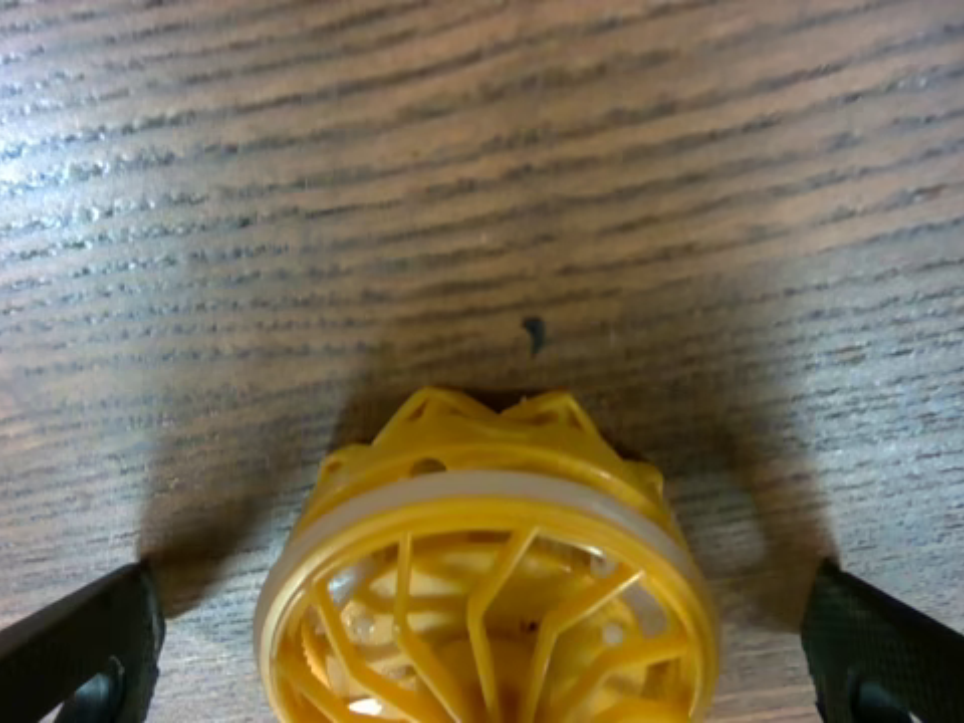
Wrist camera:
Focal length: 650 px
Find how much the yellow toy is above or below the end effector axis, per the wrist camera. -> 1.0 in up
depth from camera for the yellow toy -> 2.4 in
